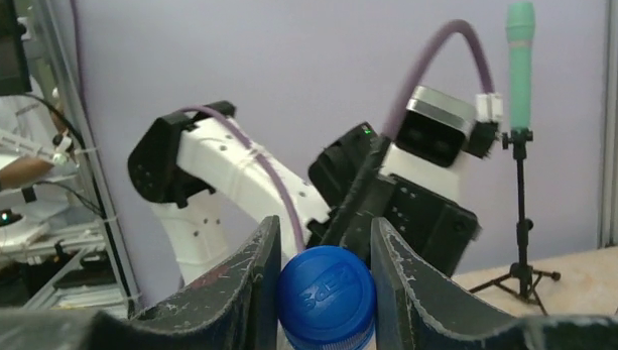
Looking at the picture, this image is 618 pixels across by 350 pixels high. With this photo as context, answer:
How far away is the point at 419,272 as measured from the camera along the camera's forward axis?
95mm

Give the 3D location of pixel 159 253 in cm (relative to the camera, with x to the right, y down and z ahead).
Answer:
(-29.8, 15.8, 90.4)

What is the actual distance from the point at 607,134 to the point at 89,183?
3.349ft

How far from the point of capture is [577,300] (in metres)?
0.733

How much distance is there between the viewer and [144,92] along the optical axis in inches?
32.11

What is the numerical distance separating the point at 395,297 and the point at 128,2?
2.716 ft

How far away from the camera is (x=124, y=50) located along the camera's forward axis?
0.794m

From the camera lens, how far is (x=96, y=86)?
812mm

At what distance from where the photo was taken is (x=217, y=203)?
55.4 centimetres

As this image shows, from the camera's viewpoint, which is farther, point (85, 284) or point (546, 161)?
point (85, 284)

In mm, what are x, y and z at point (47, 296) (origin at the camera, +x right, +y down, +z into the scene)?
(-615, 286, 1077)

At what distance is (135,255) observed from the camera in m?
0.904

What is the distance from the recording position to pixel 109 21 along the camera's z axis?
0.780 metres

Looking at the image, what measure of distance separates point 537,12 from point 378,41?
1.009ft

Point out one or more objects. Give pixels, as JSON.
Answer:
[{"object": "blue cap", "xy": [326, 290]}]

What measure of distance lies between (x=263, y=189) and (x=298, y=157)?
1.409ft

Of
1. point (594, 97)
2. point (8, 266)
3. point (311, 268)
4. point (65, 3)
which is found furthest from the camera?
point (8, 266)
